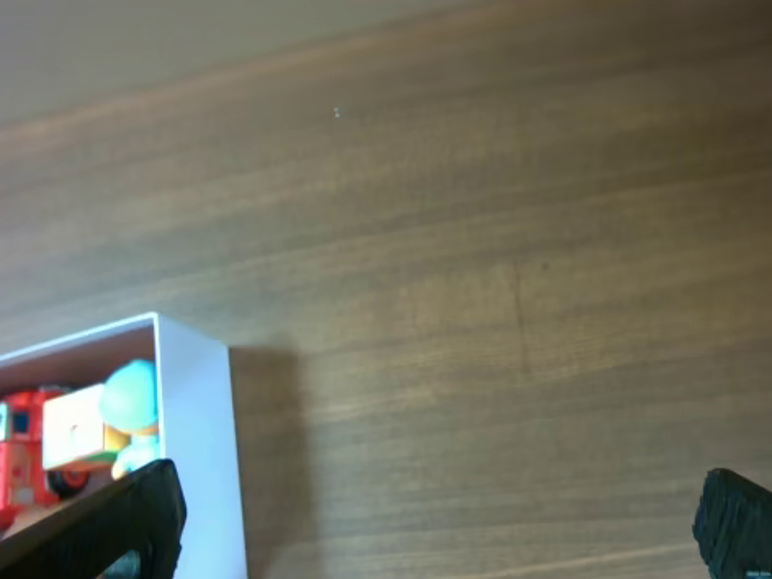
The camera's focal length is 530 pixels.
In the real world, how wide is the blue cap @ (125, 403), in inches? Just about 1.4 inches.
